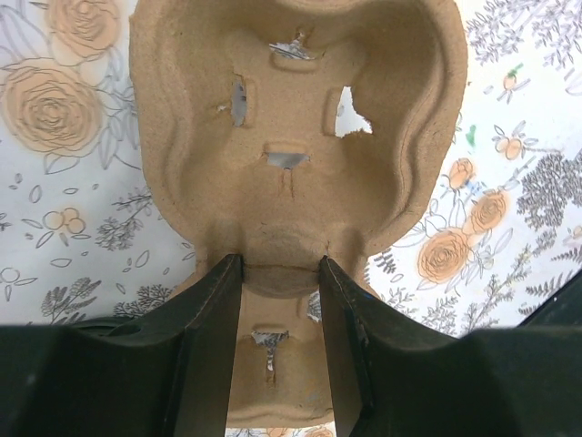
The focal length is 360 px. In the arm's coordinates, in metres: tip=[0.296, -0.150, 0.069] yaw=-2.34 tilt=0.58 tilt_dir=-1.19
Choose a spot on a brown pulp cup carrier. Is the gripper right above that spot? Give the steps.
Brown pulp cup carrier: pixel (360, 187)
Spot straight below the gripper: (280, 264)
Offset right in the image ~ 0.034 m
Offset up in the image ~ 0.031 m
Image right, in the arm's axes = (cos(yaw), sin(yaw)) = (cos(-2.34), sin(-2.34)) = (-0.696, -0.718)
Image up, in the arm's axes = (-sin(yaw), cos(yaw)) = (0.718, -0.696)
Move = offset right * image right + offset up * image up = 0.034 * (-0.696, -0.718) + 0.031 * (0.718, -0.696) = (-0.001, -0.046) m
New position = tip + move = (0.296, -0.150) + (-0.001, -0.046) = (0.295, -0.196) m
Distance to move = sqrt((-0.001)**2 + (-0.046)**2) = 0.046 m
Lined up (within 0.02 m)? 0.046 >= 0.02, so no
